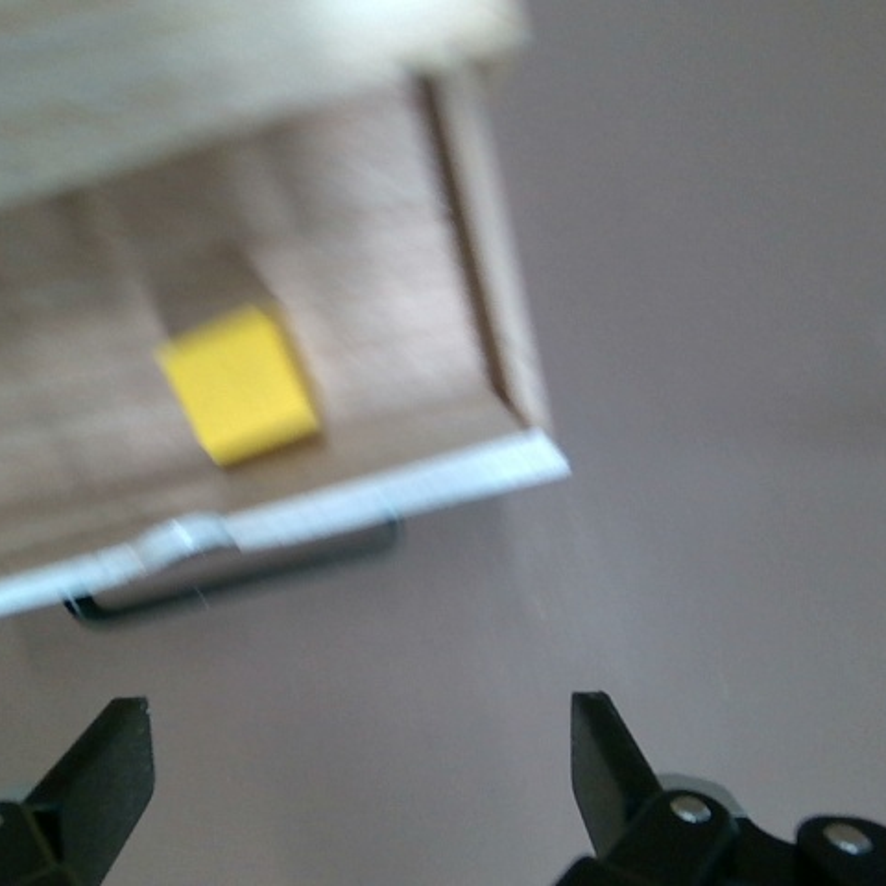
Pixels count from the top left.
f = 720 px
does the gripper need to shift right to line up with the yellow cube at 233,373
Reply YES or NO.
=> NO
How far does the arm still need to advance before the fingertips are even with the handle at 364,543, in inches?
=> 11.8 in
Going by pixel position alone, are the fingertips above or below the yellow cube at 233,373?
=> below
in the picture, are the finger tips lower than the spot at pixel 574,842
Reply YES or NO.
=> NO
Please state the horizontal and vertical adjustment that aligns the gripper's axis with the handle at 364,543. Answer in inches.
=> left by 0.6 in and down by 1.5 in
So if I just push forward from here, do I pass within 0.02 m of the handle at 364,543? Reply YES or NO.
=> NO
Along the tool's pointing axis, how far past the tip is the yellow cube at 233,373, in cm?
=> 16.6 cm
